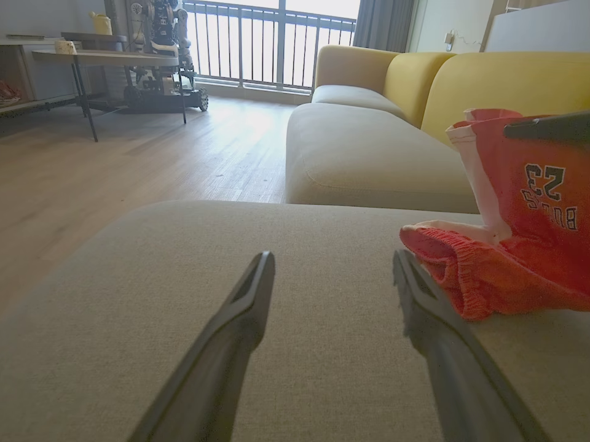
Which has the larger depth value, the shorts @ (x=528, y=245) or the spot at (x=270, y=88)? the spot at (x=270, y=88)
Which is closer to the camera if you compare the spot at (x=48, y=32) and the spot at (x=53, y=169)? the spot at (x=53, y=169)
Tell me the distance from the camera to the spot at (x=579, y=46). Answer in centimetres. 93 centimetres
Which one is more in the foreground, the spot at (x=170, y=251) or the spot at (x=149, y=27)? the spot at (x=170, y=251)
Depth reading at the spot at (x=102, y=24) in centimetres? 259 centimetres
